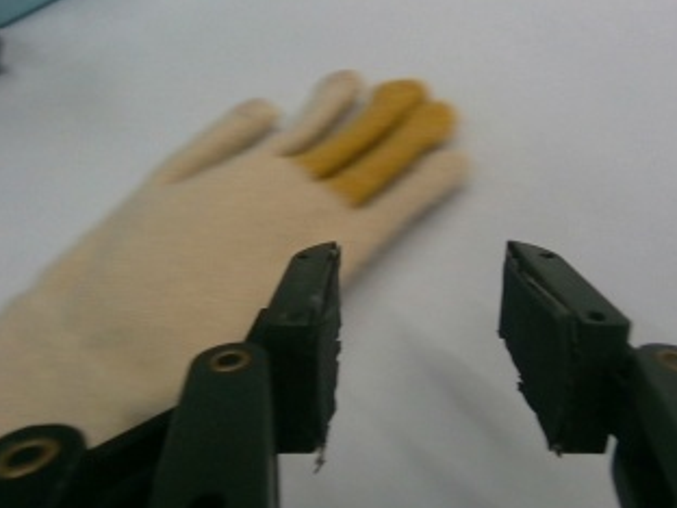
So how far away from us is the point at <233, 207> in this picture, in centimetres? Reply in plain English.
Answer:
The point at <233, 207> appears at a camera distance of 16.9 cm.
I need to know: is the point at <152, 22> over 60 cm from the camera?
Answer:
no
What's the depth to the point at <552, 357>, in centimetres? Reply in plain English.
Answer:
The range from the camera to the point at <552, 357> is 7.4 cm.
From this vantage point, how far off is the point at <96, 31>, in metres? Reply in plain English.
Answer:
Seen from the camera, the point at <96, 31> lies at a depth of 0.266 m.
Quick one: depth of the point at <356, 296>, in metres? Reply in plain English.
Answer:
The distance from the camera to the point at <356, 296> is 0.158 m.
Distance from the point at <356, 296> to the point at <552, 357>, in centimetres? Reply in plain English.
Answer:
The 3D distance between the point at <552, 357> and the point at <356, 296> comes to 8.8 cm.
